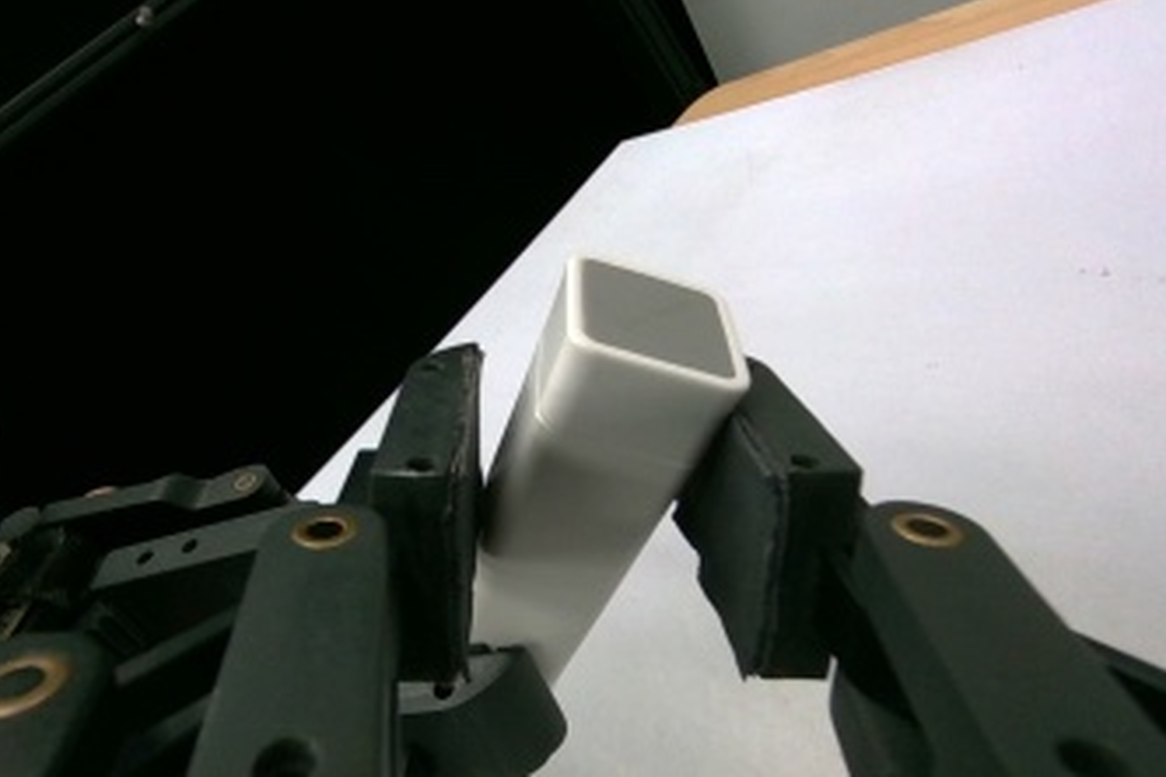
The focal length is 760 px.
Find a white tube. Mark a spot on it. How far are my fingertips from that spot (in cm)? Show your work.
Where the fingertips would meet: pixel (577, 401), depth ≈ 11.2 cm
White tube: pixel (639, 379), depth ≈ 8.1 cm
Ahead = object depth - fingertip depth = 8.1 - 11.2 = -3.1 cm
Right of the fingertips ≈ 0.4 cm
Down from the fingertips ≈ -0.4 cm
Straight-line distance = √(ahead² + right² + down²) = √((-3.1)² + 0.4² + (-0.4)²) = 3.2 cm
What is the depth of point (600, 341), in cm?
8.2
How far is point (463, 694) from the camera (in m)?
0.10
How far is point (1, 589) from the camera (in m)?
0.14
